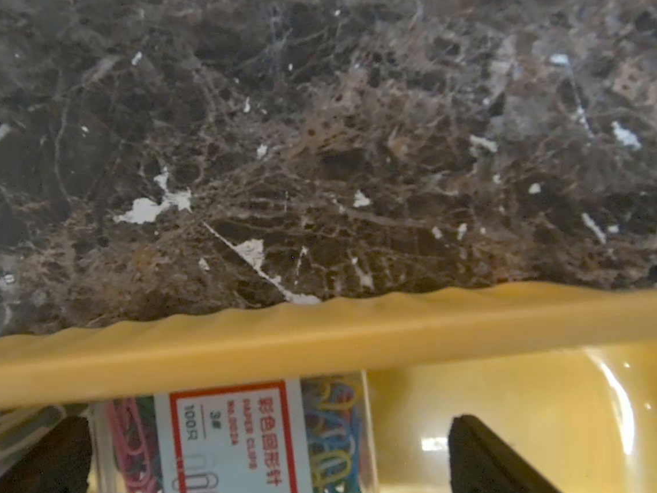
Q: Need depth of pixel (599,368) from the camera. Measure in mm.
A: 130 millimetres.
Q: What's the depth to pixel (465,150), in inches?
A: 4.9 inches.
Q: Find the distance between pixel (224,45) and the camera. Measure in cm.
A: 11.1 centimetres.
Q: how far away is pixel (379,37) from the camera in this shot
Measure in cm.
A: 11.7 centimetres.
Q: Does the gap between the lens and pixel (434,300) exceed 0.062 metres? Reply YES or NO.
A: YES.
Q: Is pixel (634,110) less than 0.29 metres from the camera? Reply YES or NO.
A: YES.
